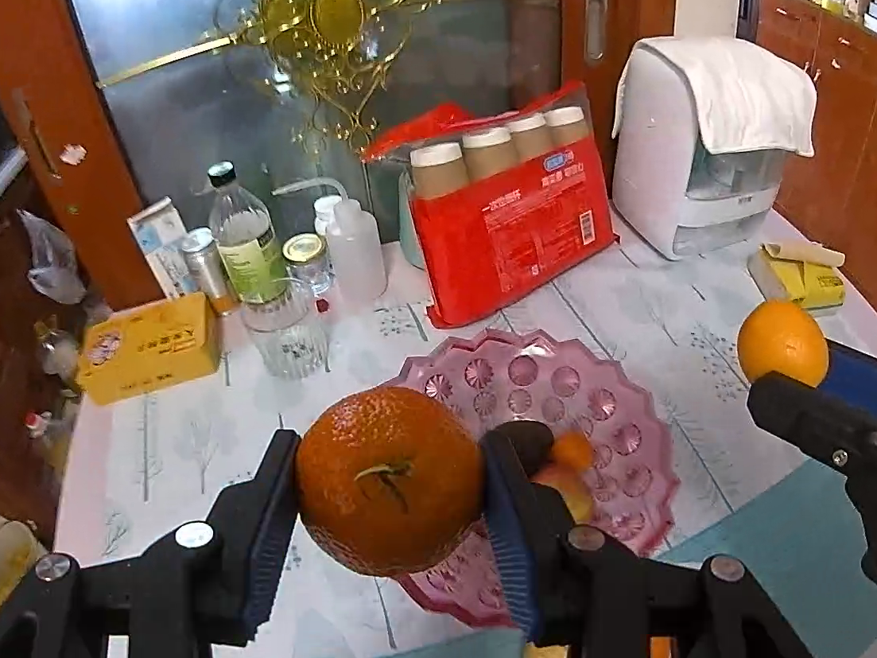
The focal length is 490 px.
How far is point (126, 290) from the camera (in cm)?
66.7
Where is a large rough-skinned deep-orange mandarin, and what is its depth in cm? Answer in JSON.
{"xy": [387, 465], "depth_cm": 9.6}
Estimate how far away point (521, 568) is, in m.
0.08
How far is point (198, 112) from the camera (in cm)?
54.8
